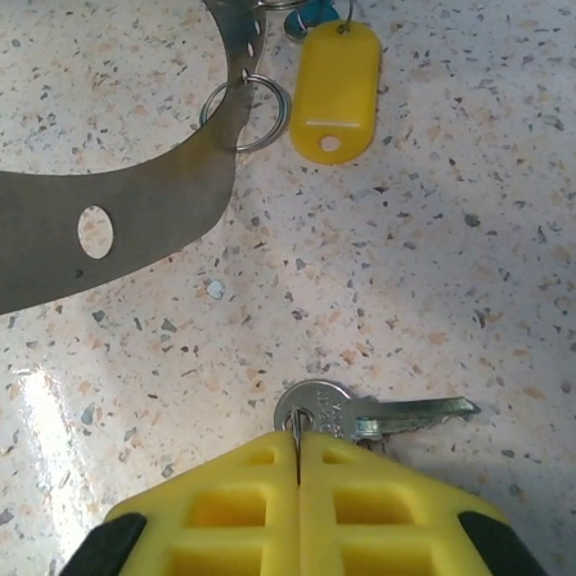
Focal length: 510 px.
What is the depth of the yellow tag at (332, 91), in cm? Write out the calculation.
True size ~ 2.1 cm
Opposite edges: (296, 86), (375, 98)
Size in pixels = sqrt((375 - 296)**2 + (98 - 86)**2) = 80 px
Distance = focal length * true size / size in pixels = 510 * 2.1 / 80 = 13.4 cm
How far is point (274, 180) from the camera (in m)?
0.129
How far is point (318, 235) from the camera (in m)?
0.121
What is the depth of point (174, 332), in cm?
11.5
